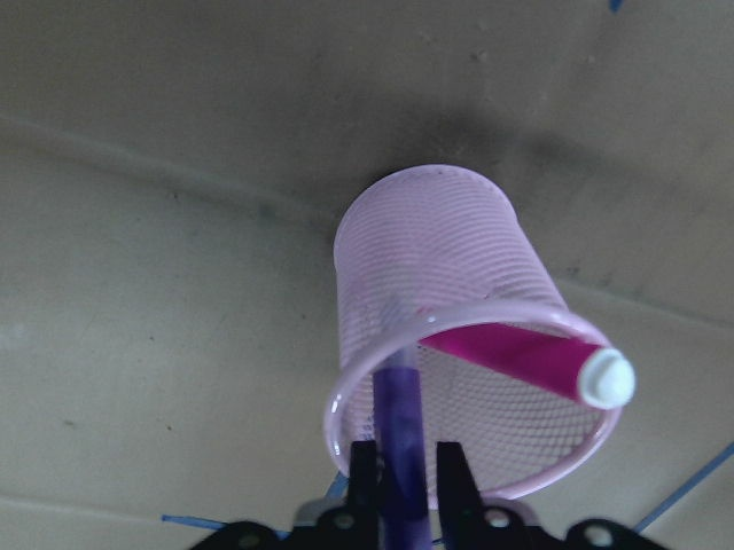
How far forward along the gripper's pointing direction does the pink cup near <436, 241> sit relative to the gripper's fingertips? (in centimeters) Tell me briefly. About 1.6 centimeters along the axis.
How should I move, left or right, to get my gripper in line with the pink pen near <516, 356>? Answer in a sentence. Pretty sure it's right.
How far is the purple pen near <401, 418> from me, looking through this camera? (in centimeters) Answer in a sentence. It's roughly 15.2 centimeters from the lens.
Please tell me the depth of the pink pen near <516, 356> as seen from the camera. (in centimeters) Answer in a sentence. It's 15.7 centimeters away.
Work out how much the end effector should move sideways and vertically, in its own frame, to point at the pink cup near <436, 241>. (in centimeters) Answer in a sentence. The alignment correction needed for the pink cup near <436, 241> in the gripper frame is 0.9 centimeters to the right and 6.8 centimeters up.
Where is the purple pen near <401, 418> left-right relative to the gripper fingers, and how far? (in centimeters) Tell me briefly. 0.3 centimeters to the left, more or less.
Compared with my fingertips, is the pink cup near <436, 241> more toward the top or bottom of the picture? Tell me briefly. The pink cup near <436, 241> is nearer the top of the picture than the fingertips.
